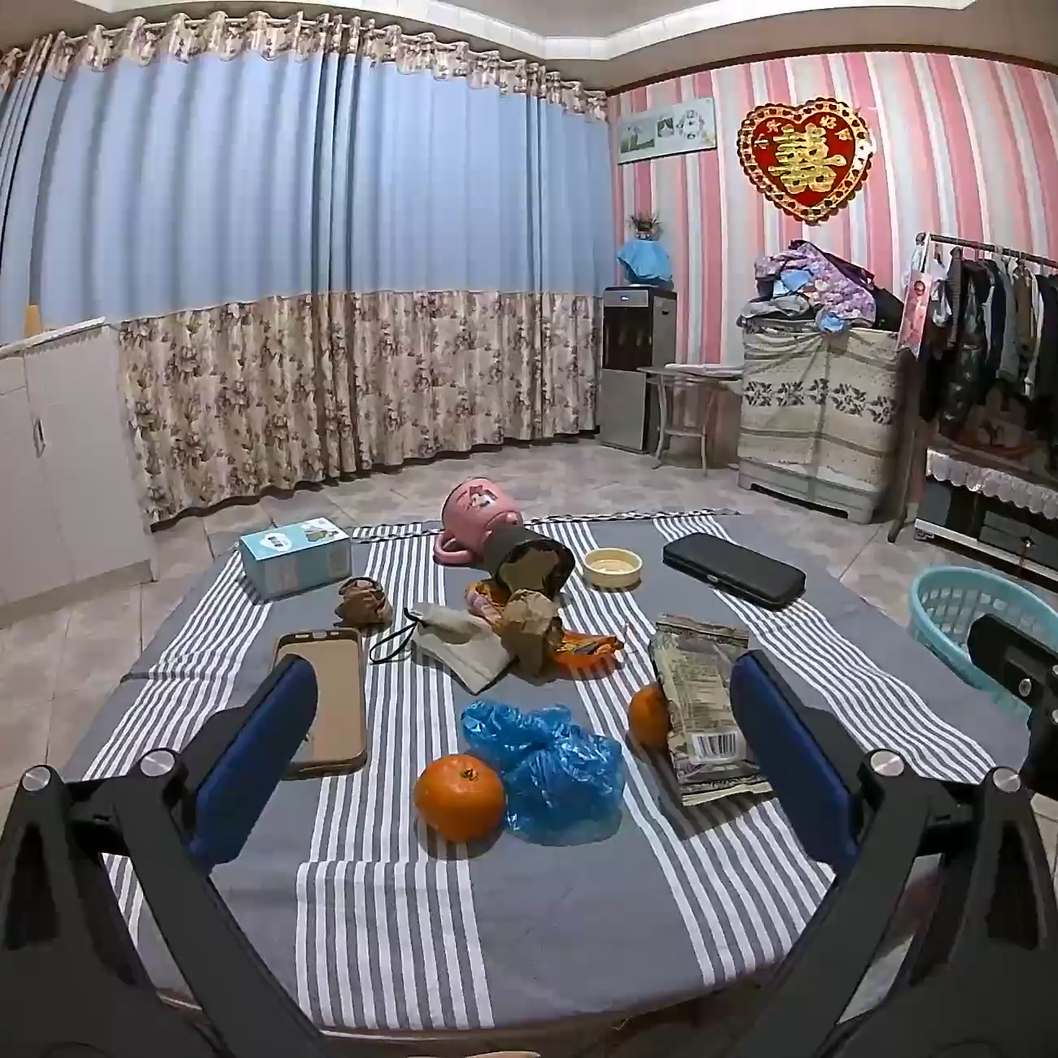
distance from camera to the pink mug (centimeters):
54
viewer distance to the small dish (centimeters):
52
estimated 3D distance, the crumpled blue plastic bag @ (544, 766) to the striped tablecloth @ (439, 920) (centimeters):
10
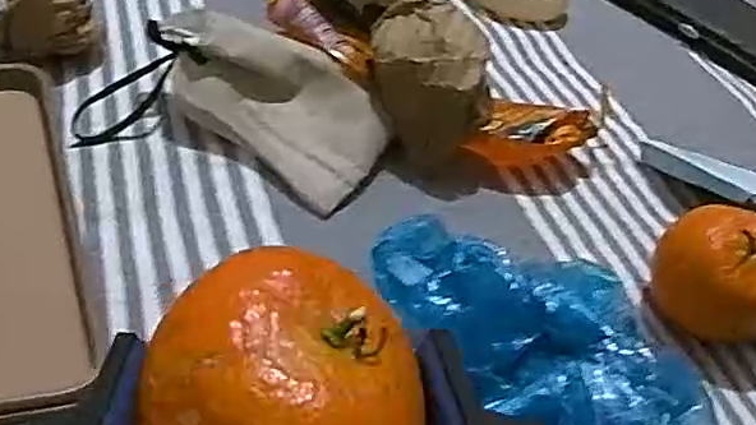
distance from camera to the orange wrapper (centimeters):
29
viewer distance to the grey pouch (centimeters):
28
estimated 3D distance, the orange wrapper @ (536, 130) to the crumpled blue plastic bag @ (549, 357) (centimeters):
13
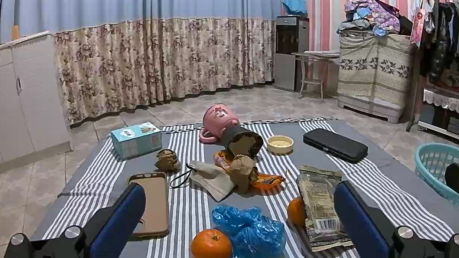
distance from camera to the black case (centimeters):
49
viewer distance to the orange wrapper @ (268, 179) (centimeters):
38
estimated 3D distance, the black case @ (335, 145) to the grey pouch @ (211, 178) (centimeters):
29
